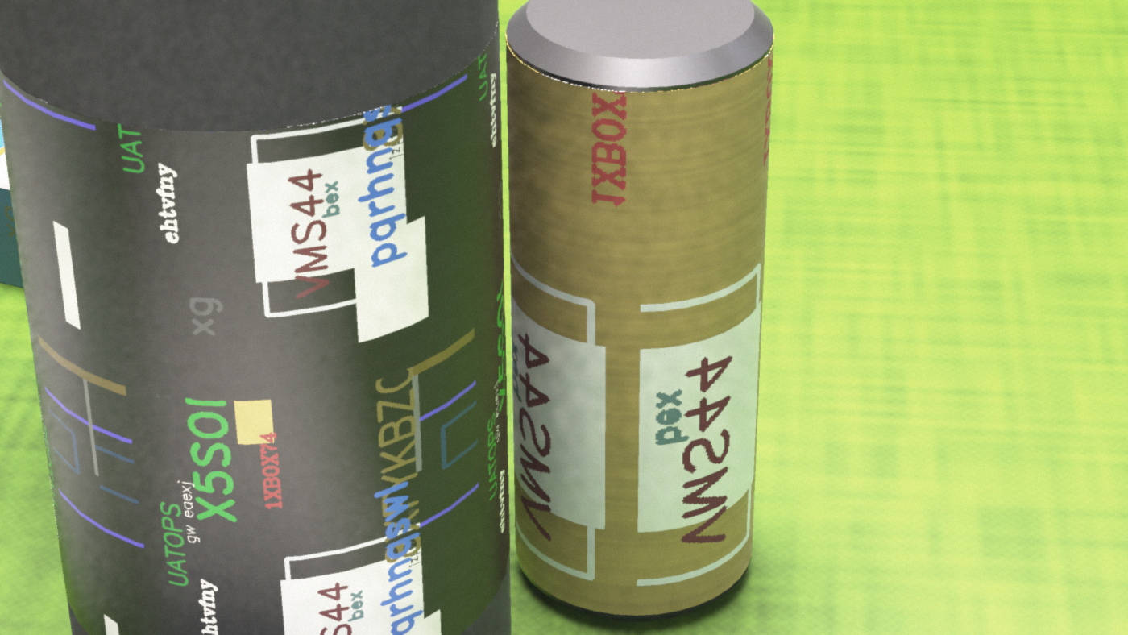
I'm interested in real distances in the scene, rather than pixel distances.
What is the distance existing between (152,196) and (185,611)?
8.5 cm

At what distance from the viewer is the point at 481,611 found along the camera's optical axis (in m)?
0.464

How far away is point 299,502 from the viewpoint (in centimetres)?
42.3

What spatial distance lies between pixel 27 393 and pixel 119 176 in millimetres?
227

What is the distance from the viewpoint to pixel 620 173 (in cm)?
46.6

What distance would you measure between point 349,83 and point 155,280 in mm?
48

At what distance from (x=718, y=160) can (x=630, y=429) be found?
0.062 m

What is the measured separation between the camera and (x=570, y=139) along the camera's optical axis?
46.6cm

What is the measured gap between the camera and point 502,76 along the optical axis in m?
0.765

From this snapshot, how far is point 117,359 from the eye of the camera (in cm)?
41.3

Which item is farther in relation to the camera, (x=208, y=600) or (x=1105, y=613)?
(x=1105, y=613)

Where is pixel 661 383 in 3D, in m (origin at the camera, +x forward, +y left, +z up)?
(0.490, -0.020, -0.013)

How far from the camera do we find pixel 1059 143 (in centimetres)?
72.3

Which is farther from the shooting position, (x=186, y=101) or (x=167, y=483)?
(x=167, y=483)

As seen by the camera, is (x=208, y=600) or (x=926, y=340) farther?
(x=926, y=340)

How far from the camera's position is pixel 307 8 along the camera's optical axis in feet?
1.238

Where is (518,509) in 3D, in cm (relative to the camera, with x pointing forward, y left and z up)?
(53.0, 1.0, -4.2)
